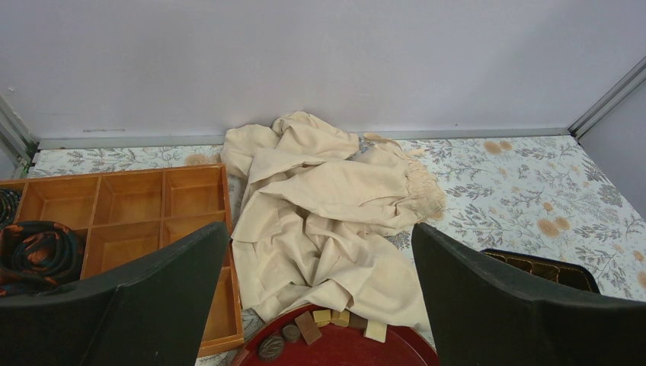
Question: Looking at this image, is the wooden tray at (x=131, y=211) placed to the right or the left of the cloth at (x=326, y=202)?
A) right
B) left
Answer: B

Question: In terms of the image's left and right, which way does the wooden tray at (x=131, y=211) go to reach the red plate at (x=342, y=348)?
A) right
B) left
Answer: A

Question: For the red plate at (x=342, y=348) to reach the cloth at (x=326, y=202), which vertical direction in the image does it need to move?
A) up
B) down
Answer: A

